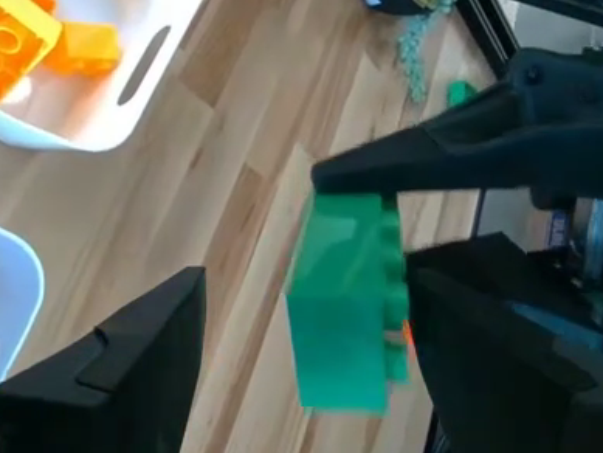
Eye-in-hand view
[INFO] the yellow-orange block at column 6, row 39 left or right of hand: left
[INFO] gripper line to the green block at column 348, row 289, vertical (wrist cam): 0.5 cm up
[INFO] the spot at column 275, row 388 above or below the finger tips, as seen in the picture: below
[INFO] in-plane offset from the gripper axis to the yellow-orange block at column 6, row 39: 13.4 cm left / 4.9 cm up
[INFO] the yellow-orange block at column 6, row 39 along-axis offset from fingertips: 14.9 cm
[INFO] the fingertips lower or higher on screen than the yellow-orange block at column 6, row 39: lower
